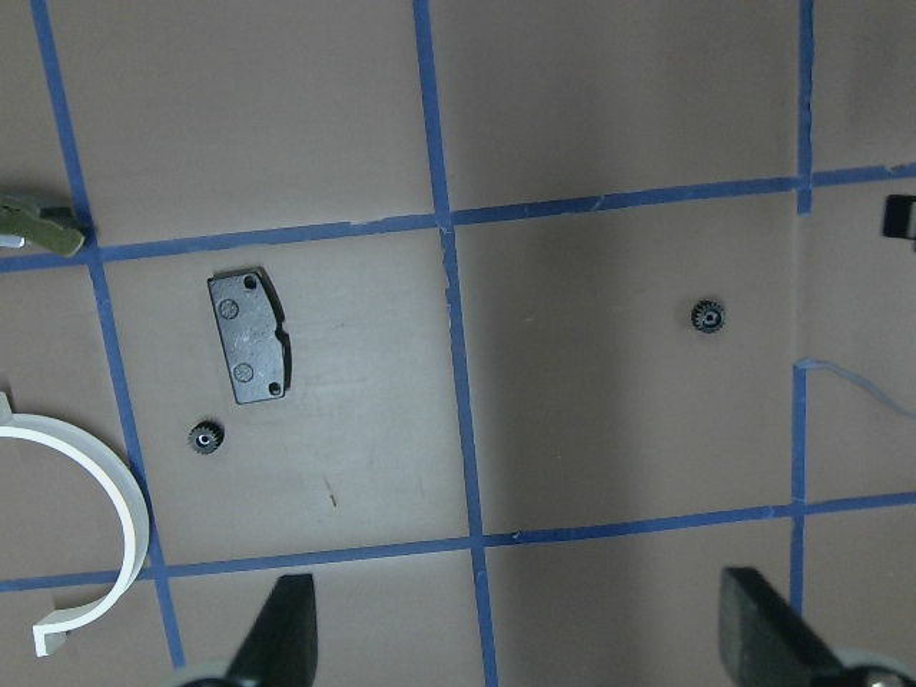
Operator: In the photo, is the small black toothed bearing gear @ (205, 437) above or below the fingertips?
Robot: Above.
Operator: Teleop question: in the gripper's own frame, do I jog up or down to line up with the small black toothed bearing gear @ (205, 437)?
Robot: Down.
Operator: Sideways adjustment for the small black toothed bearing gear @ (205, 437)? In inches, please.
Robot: 7.8 inches to the left.
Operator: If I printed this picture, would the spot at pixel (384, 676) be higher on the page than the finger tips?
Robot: No.
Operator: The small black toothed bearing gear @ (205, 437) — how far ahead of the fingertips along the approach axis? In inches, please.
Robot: 12.1 inches.
